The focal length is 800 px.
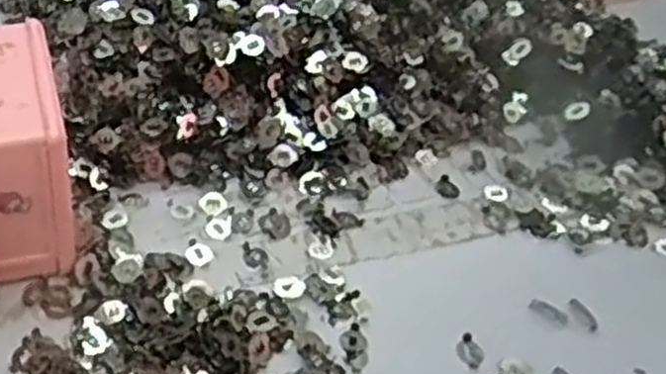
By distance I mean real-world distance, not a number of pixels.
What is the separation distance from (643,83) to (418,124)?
8.63 inches

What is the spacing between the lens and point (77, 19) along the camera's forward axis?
24.30 inches

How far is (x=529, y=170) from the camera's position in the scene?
2.245 ft

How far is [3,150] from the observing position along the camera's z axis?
1.403 feet

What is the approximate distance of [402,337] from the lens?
522 millimetres

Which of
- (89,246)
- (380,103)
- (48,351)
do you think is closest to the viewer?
(48,351)

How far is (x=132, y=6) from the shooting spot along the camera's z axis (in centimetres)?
61.0

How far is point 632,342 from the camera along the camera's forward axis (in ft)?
1.826

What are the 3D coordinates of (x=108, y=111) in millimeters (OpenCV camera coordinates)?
(-167, -55, 575)

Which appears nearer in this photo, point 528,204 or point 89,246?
point 89,246

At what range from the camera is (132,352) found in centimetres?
46.4

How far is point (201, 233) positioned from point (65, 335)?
0.406ft

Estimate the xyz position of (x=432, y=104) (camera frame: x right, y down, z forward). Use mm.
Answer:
(81, -70, 690)

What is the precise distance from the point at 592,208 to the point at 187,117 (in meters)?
0.313

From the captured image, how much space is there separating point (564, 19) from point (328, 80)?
27.3 centimetres

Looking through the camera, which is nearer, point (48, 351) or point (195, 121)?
point (48, 351)

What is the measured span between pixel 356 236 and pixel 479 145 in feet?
0.528

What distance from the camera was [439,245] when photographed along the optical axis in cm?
59.3

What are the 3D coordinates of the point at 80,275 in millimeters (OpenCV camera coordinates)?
(-164, 58, 507)

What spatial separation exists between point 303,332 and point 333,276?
0.051 m

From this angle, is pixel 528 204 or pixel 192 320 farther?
pixel 528 204

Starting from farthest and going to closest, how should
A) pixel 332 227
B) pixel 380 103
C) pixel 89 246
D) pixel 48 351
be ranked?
pixel 380 103 > pixel 332 227 > pixel 89 246 > pixel 48 351

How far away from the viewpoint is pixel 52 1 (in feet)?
2.193
